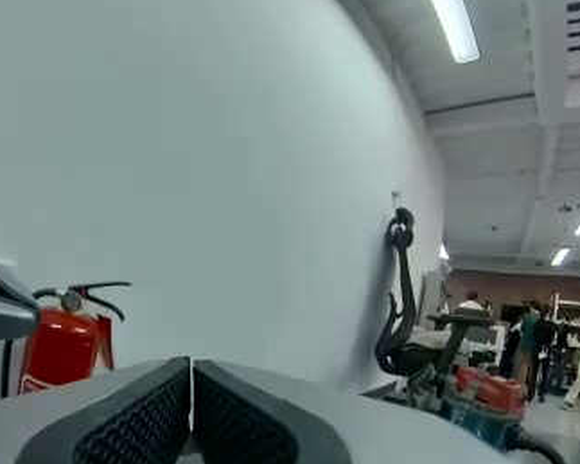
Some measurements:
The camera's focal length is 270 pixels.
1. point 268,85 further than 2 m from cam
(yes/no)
No
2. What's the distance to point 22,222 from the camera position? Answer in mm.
Close to 334 mm.
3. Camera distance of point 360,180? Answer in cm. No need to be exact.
Roughly 141 cm from the viewpoint.
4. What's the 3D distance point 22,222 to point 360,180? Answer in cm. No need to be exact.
They're about 138 cm apart.
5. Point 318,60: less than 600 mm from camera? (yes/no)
No
